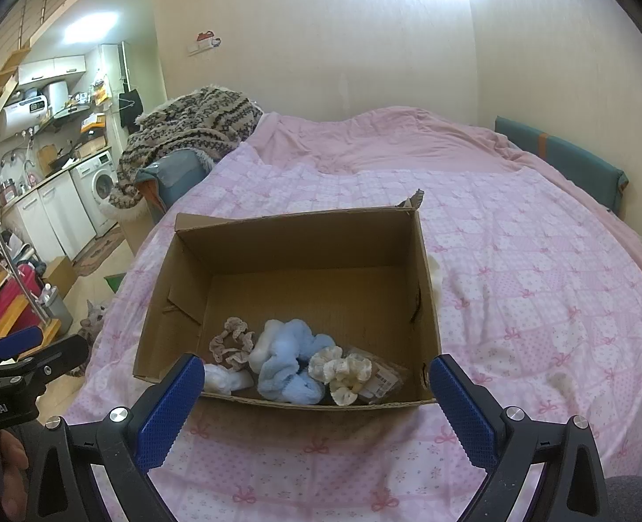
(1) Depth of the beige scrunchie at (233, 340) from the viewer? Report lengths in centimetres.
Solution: 31.8 cm
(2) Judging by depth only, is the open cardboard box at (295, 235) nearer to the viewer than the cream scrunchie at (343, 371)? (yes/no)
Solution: no
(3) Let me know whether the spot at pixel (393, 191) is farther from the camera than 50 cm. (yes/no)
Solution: yes
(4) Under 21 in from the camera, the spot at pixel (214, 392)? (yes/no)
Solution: yes
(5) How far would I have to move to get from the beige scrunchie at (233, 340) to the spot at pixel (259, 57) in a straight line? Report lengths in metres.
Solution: 1.715 m
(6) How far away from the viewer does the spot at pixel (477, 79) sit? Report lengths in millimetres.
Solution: 1290 mm
